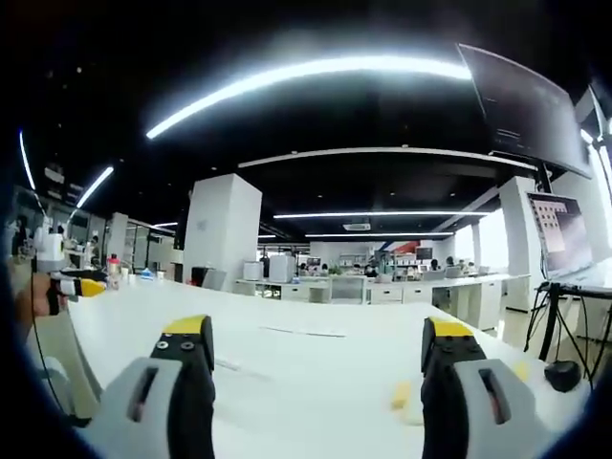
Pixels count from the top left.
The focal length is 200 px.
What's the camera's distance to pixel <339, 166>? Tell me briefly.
Its depth is about 3.43 m.
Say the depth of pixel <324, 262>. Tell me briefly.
Depth: 5.65 m.
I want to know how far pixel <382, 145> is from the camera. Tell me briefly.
Pixel <382, 145> sits about 2.82 m away.
